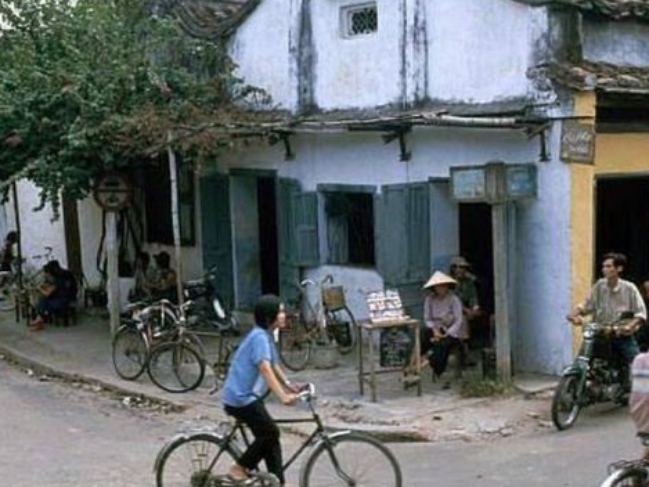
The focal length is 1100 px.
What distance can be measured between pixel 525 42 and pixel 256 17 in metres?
5.33

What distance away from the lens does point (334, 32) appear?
50.0 feet

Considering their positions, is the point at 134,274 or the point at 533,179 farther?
the point at 134,274

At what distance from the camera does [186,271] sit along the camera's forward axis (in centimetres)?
1860

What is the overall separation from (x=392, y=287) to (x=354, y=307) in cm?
157

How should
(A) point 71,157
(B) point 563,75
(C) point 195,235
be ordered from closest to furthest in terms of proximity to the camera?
1. (B) point 563,75
2. (A) point 71,157
3. (C) point 195,235

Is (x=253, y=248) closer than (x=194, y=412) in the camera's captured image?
No

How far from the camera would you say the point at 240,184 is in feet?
56.4

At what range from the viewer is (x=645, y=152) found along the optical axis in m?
13.4

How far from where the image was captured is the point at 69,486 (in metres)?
9.48

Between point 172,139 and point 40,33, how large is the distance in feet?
11.1

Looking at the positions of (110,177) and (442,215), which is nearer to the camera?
(442,215)

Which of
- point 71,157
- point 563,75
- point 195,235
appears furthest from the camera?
point 195,235

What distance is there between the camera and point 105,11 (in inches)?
649

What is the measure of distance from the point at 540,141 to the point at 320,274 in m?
4.34

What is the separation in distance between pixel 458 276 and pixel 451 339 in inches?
32.8

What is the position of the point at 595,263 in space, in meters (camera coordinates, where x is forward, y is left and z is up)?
(14.40, -3.54, -0.26)

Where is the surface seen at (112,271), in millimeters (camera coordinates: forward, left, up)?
(16980, 3252, -437)

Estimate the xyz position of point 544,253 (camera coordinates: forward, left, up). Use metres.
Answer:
(12.45, -2.48, -0.12)

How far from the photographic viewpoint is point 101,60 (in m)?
15.9

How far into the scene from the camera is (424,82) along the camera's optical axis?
45.7 feet

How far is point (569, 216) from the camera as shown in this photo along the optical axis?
12.1 m

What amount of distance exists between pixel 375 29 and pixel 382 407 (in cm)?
539
